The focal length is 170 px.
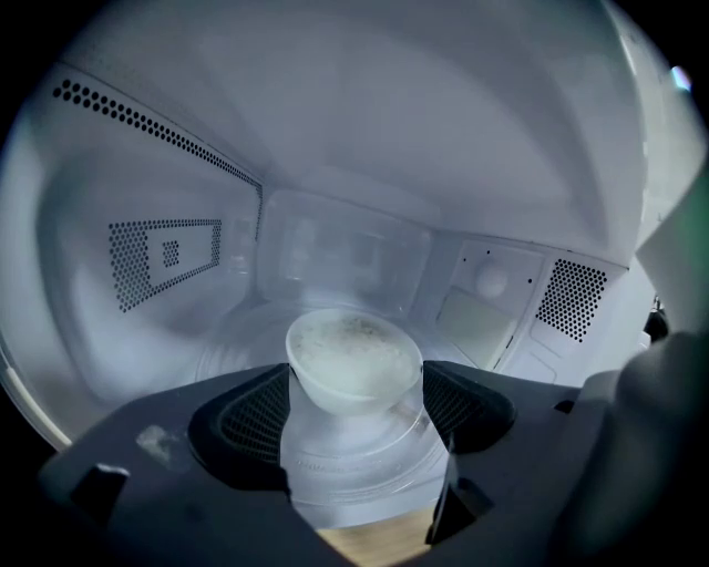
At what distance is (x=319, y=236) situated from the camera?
0.237 meters

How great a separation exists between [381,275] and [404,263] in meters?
0.045

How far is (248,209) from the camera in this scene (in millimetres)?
174

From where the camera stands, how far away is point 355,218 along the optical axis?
0.781ft

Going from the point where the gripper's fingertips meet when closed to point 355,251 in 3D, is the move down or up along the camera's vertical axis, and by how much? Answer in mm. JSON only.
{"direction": "up", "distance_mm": 100}

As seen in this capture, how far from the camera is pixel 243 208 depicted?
16.5cm

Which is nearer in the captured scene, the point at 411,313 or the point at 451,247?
the point at 451,247

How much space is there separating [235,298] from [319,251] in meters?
0.131

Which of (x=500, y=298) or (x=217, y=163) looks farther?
(x=500, y=298)

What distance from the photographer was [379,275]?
0.277 metres

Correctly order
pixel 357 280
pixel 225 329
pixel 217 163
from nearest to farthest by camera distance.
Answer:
pixel 217 163
pixel 225 329
pixel 357 280

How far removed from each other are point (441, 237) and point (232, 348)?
1.018 ft

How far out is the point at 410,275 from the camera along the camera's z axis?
28.2cm

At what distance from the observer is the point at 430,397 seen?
7.2cm

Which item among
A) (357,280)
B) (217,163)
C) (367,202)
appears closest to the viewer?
(217,163)

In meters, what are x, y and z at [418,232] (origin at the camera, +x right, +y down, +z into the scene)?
(0.101, -0.082, 0.259)

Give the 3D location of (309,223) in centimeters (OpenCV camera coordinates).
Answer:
(-6.7, -8.4, 22.7)

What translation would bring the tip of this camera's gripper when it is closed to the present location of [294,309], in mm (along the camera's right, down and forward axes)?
(-97, -14, 120)

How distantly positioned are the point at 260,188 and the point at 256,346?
189 millimetres

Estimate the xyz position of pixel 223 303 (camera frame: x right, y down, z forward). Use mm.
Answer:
(-149, 25, 157)

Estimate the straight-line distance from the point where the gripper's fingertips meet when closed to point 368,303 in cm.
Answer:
17.8

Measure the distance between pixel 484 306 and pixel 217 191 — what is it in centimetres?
30.4

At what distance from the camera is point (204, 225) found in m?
0.118

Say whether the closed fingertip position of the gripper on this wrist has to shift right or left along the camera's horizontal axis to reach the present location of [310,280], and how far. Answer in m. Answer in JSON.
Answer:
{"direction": "left", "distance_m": 0.079}

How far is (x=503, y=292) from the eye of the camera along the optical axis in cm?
14.4

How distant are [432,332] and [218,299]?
0.287m
